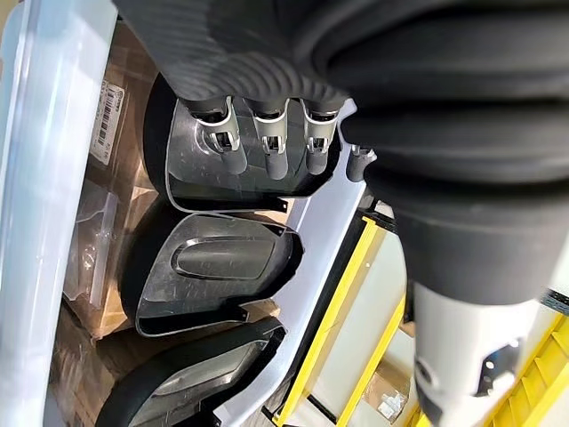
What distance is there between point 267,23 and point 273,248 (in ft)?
1.15

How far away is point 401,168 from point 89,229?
31.3 cm

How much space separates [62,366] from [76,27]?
0.38 metres

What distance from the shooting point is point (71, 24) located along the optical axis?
0.373 feet

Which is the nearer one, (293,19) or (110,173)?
(293,19)

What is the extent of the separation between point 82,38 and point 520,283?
174 mm

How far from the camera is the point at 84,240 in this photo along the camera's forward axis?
0.924 ft

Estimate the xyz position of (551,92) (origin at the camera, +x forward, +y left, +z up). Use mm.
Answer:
(41, -39, 20)

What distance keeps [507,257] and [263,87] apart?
8.0cm

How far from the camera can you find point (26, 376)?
16.4cm

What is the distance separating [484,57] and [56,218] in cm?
18.5

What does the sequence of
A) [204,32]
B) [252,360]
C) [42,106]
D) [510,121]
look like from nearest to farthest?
[510,121] → [204,32] → [42,106] → [252,360]

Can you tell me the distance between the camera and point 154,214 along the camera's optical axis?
26.3 cm

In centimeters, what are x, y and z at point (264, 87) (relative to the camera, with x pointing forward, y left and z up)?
(8.9, 0.8, 4.6)

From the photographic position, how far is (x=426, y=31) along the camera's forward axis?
0.140 feet

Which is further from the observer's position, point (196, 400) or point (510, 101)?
point (196, 400)

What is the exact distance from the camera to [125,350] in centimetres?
29.9

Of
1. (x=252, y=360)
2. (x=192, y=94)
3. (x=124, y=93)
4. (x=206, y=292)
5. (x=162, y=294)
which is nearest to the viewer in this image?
(x=192, y=94)

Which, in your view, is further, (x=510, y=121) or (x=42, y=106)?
(x=42, y=106)

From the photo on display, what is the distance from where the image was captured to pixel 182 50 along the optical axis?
0.250 feet

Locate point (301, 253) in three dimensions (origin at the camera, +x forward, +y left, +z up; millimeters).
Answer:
(439, -17, -37)

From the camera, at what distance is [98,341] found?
30.2cm

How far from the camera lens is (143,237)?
262 millimetres
